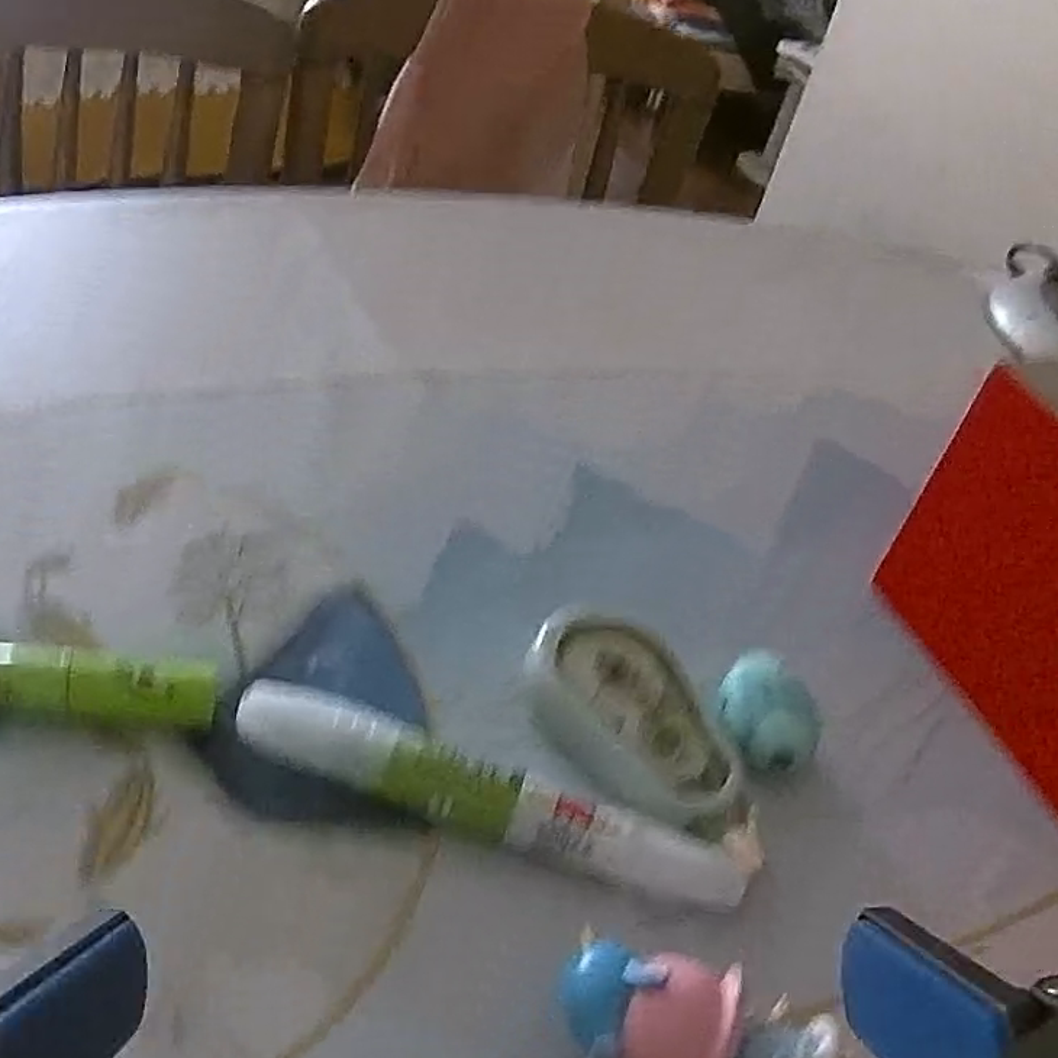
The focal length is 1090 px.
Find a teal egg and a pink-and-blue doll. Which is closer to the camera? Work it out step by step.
Teal egg: at (770, 710), depth ~ 32.0 cm
Pink-and-blue doll: at (668, 1022), depth ~ 23.3 cm
Compare the depths: 23.3 < 32.0
Closer: pink-and-blue doll
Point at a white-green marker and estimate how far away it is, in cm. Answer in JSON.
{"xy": [480, 797], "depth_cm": 28.0}
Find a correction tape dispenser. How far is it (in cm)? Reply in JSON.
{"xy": [632, 718], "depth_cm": 31.3}
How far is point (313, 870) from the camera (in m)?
0.272
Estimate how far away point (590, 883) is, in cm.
28.8
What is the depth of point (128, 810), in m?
0.270
